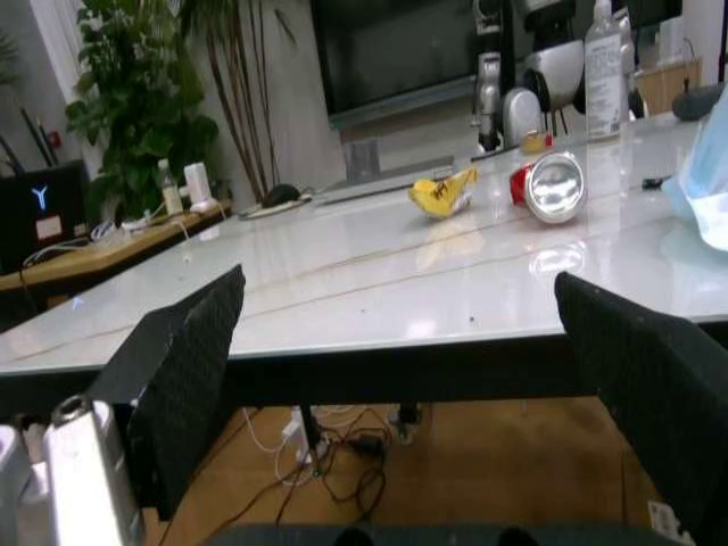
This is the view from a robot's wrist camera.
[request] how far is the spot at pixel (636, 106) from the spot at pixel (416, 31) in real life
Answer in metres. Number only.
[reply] 1.6
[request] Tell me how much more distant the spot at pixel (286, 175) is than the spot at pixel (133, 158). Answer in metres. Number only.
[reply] 0.4
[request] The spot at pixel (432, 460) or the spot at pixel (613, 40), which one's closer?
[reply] spot at pixel (613, 40)
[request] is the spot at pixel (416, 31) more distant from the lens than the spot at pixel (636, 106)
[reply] yes
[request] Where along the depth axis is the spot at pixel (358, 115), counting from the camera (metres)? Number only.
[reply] 2.5
